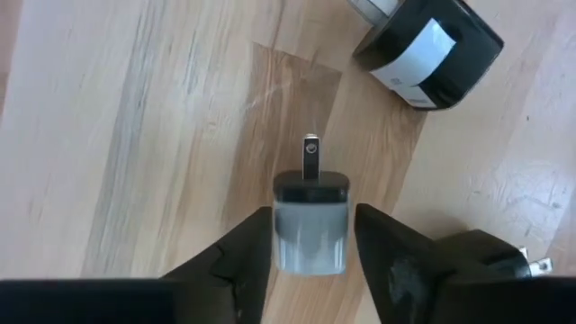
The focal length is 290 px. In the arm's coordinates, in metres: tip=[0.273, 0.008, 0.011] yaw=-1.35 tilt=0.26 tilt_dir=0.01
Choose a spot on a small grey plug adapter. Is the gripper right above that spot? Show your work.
Small grey plug adapter: at (310, 229)
Going straight down, the gripper lands at: (316, 215)
Error right in the picture ≈ -0.004 m
Error up in the picture ≈ -0.003 m
Picture right, in the arm's axes = (cos(yaw), sin(yaw)) = (cos(-1.35), sin(-1.35)) = (0.219, -0.976)
Picture up, in the arm's axes = (-sin(yaw), cos(yaw)) = (0.976, 0.219)
Move = error right × picture right + error up × picture up = -0.004 × (0.219, -0.976) + (-0.003) × (0.976, 0.219) = (-0.004, 0.003) m
Goal = tip + move = (0.273, 0.008) + (-0.004, 0.003) = (0.269, 0.011) m
Distance to move = √((-0.004)² + 0.003²) = 0.005 m
Lined up (within 0.02 m)? 0.005 < 0.02, so yes
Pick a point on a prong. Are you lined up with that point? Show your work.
Prong: at (310, 157)
Going straight down, the gripper lands at: (316, 215)
Error right in the picture ≈ -0.002 m
Error up in the picture ≈ 0.022 m
Picture right, in the arm's axes = (cos(yaw), sin(yaw)) = (cos(-1.35), sin(-1.35)) = (0.219, -0.976)
Picture up, in the arm's axes = (-sin(yaw), cos(yaw)) = (0.976, 0.219)
Move = error right × picture right + error up × picture up = -0.002 × (0.219, -0.976) + 0.022 × (0.976, 0.219) = (0.021, 0.007) m
Goal = tip + move = (0.273, 0.008) + (0.021, 0.007) = (0.294, 0.015) m
Distance to move = √(0.021² + 0.007²) = 0.022 m
Lined up (within 0.02 m)? 0.022 ≥ 0.02, so no
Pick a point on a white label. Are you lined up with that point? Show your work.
White label: at (427, 49)
Going straight down, the gripper lands at: (316, 215)
Error right in the picture ≈ 0.036 m
Error up in the picture ≈ 0.059 m
Picture right, in the arm's axes = (cos(yaw), sin(yaw)) = (cos(-1.35), sin(-1.35)) = (0.219, -0.976)
Picture up, in the arm's axes = (-sin(yaw), cos(yaw)) = (0.976, 0.219)
Move = error right × picture right + error up × picture up = 0.036 × (0.219, -0.976) + 0.059 × (0.976, 0.219) = (0.065, -0.022) m
Goal = tip + move = (0.273, 0.008) + (0.065, -0.022) = (0.338, -0.014) m
Distance to move = √(0.065² + (-0.022)²) = 0.069 m
Lined up (within 0.02 m)? 0.069 ≥ 0.02, so no
